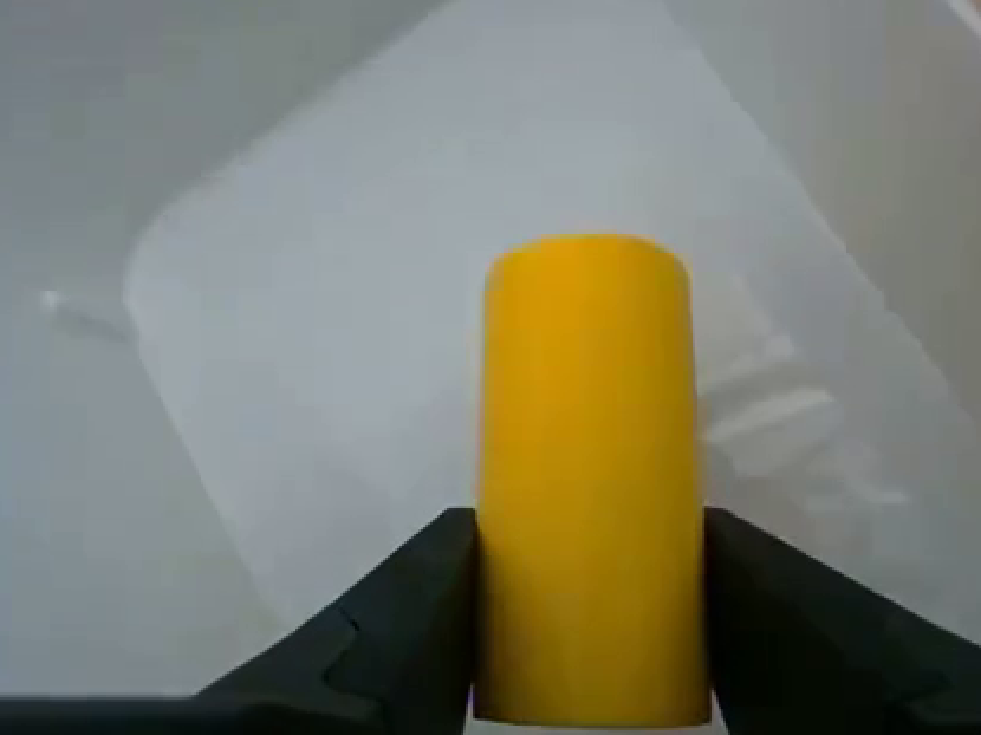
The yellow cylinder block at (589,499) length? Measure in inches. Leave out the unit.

2.3

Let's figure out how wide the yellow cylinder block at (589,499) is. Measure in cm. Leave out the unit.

2.7

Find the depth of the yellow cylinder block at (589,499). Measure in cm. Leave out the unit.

9.0

